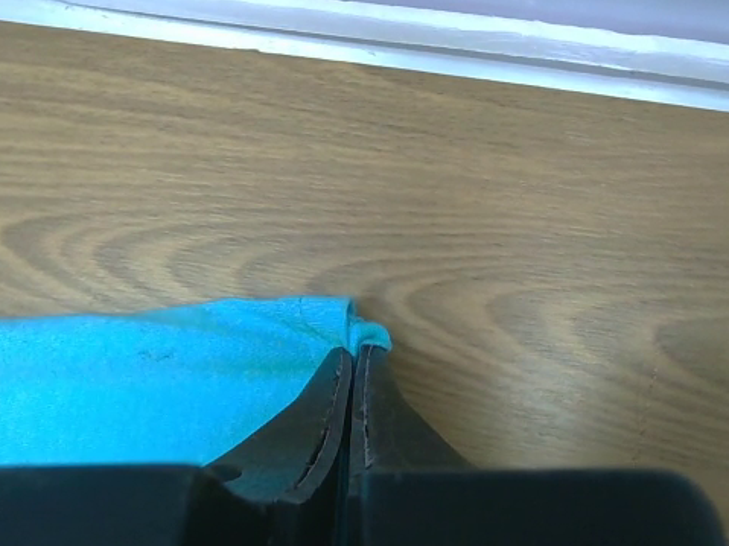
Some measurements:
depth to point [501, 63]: 167 mm
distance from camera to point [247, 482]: 69 mm
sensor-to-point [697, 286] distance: 152 mm
